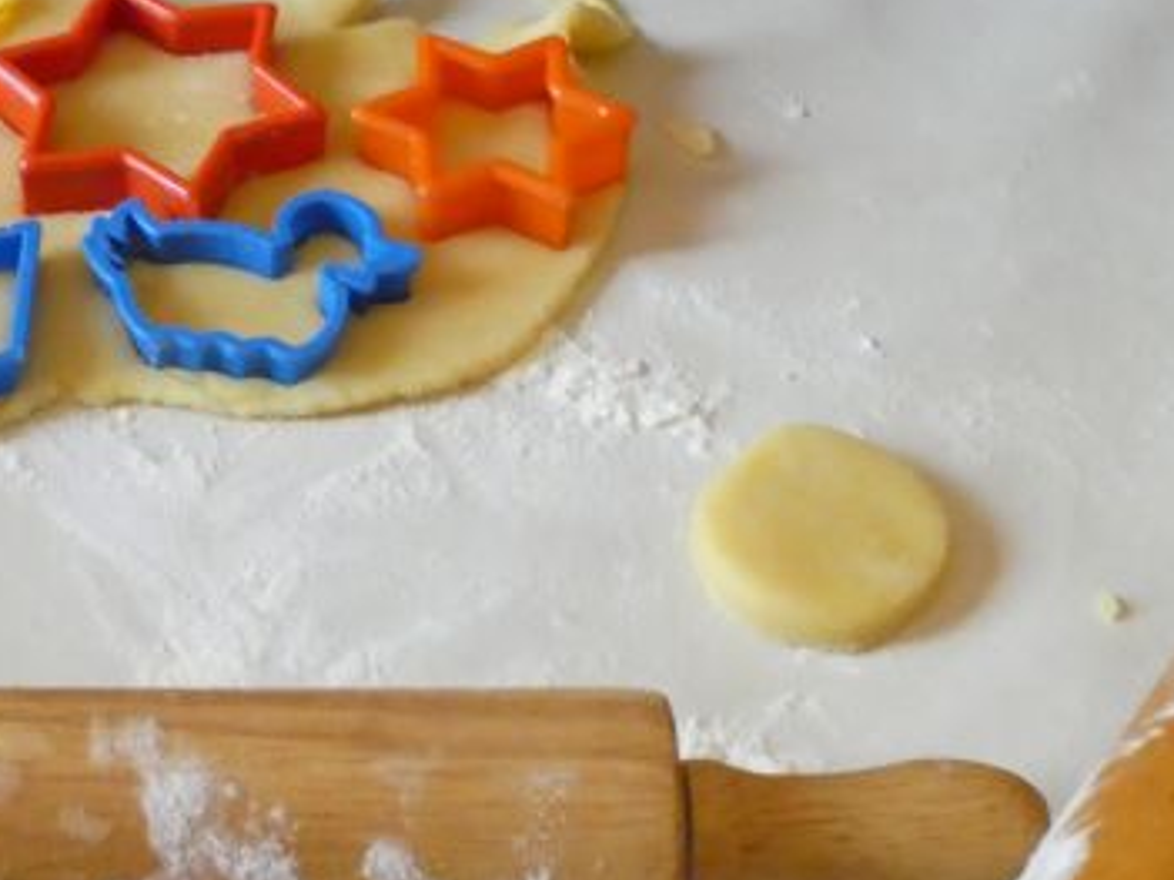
the rolling pin at (95,838) range from camera (m): 0.822
range to the rolled-out dough at (78,319) (m): 0.970
the red star cookie cutter at (128,165) z distance from camera (m): 0.993
the blue chick-shaped cookie cutter at (259,259) z distance from camera (m): 0.979
distance from camera to the spot at pixel (995,242) (m): 0.988
the blue chick-shaped cookie cutter at (259,259) / the rolled-out dough at (78,319) distance (m): 0.047
lens-to-spot at pixel (185,342) distance (m): 0.950
depth to the spot at pixel (630,547) (m): 0.922
